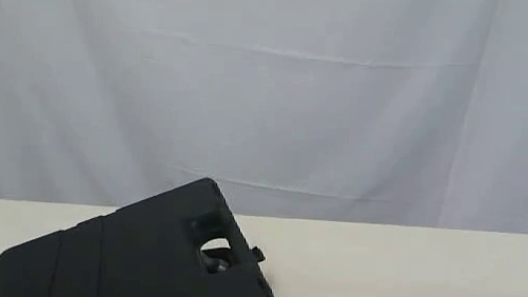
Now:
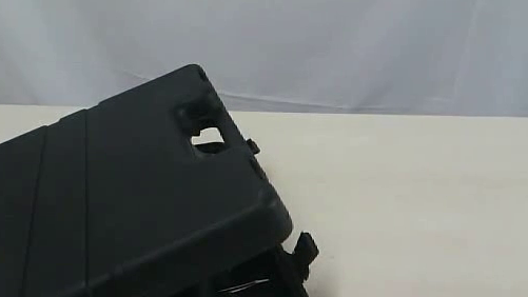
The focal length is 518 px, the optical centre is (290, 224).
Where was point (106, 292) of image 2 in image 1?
out of view
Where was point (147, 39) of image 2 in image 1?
[163, 145]
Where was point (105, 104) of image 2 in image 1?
[123, 212]
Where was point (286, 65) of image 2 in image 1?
[292, 174]
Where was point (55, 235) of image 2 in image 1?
out of view
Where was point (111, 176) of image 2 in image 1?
[123, 286]
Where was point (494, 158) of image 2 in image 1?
[490, 275]
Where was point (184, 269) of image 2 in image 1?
out of view
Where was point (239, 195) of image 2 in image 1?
out of view
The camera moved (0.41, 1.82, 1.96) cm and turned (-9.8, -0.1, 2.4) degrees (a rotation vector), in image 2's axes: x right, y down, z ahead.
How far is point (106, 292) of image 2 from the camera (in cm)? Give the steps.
Same point in image 1: out of view, so can't triangulate
Estimated depth ~ 28.2 cm
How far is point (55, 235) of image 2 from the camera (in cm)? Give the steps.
Same point in image 1: out of view, so can't triangulate
Estimated depth ~ 32.2 cm
